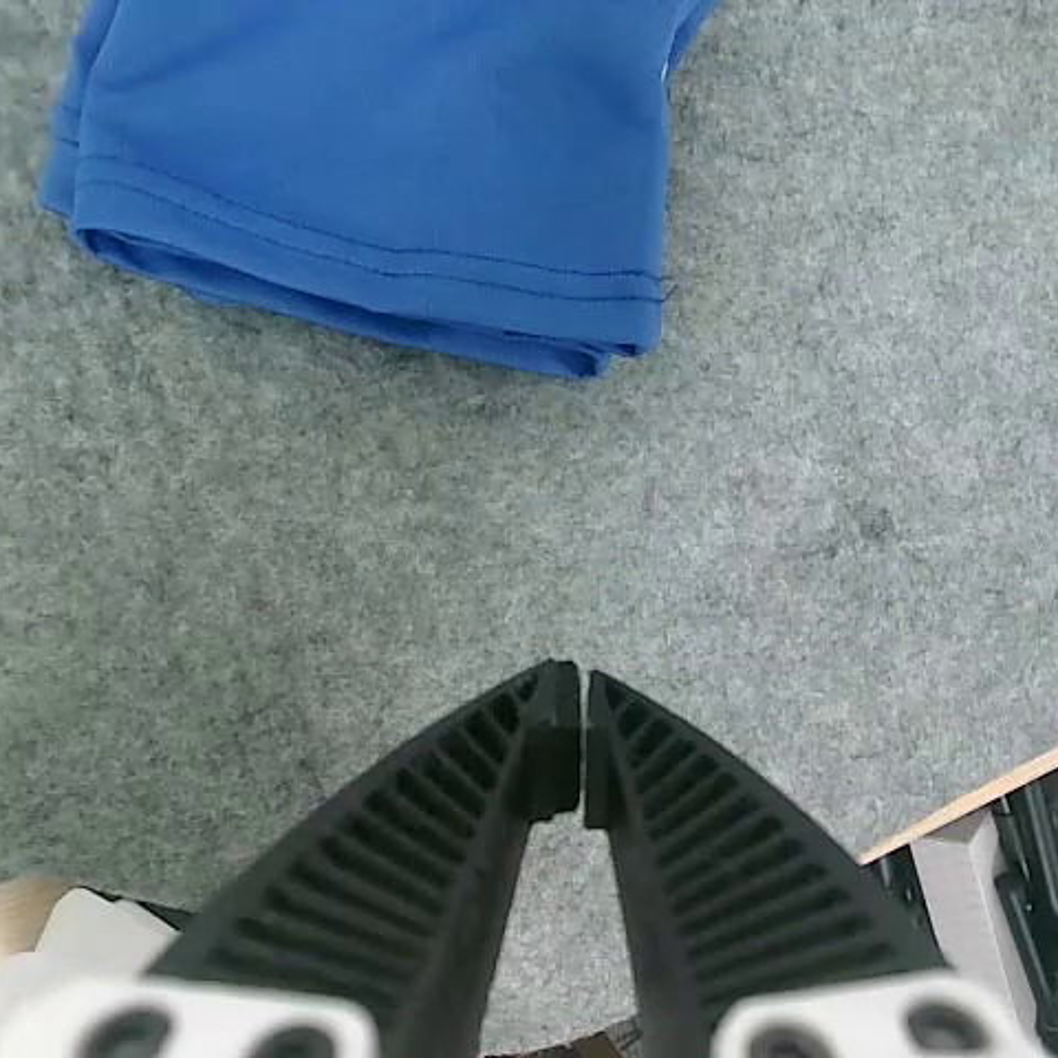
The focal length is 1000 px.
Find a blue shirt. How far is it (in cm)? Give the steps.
Position in the image: (384, 153)
Opposite edges: (65, 88), (664, 193)
Apparent size = √((664 − 65)² + (193 − 88)²) = 608 px
True size ≈ 14.1 cm
Depth = focal length × true size ÷ apparent size = 1000 × 14.1 ÷ 608 = 23.2 cm
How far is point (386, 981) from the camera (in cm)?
8.0
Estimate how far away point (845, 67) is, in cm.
31.8
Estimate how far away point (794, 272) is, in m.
0.314
